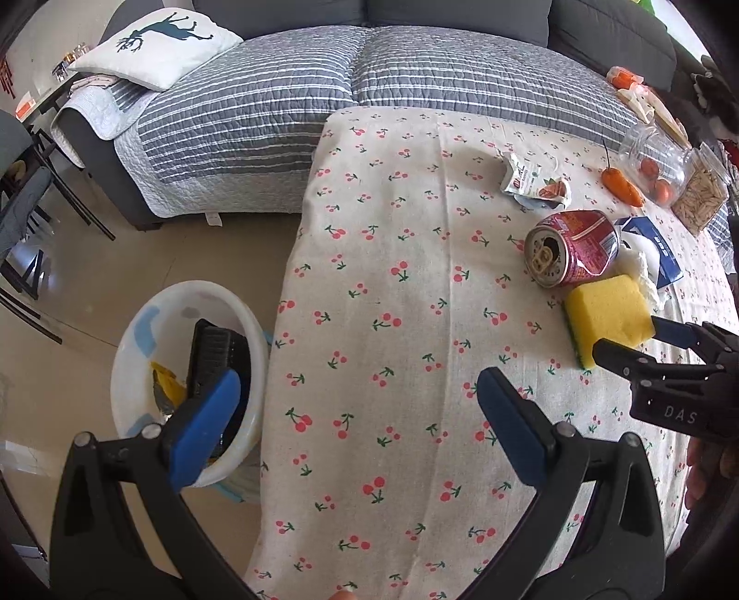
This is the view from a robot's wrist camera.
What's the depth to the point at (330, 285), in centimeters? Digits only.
21.1
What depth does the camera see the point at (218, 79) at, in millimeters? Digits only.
357
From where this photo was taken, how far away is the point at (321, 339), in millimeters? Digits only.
193
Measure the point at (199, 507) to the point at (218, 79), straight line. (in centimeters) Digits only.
80.7
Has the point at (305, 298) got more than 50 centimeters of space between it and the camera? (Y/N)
N
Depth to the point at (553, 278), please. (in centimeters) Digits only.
17.4
